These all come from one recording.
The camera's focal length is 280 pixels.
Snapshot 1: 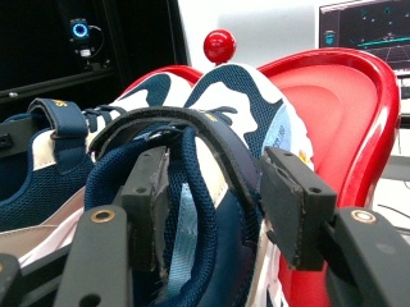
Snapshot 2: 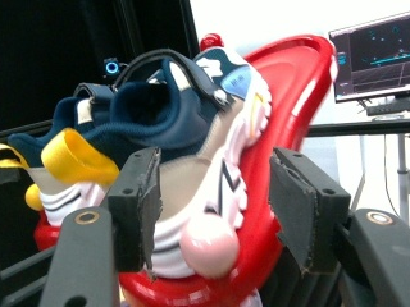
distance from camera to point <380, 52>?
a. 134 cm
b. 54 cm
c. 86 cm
a
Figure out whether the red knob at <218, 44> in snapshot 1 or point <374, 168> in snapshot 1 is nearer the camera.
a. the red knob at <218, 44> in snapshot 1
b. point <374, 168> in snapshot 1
b
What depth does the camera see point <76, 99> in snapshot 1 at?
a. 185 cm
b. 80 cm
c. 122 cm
c
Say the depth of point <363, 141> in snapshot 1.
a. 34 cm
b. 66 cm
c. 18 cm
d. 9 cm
c
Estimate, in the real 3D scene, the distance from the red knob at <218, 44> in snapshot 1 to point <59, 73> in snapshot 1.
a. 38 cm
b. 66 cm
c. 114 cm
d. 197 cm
c
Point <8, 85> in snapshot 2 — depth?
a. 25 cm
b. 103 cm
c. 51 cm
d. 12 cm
b
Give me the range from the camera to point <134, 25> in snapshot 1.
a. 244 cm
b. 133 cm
b
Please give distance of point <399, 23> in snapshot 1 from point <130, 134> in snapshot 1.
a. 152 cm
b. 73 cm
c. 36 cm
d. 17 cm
a
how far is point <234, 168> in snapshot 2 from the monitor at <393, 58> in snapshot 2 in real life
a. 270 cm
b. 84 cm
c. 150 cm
c
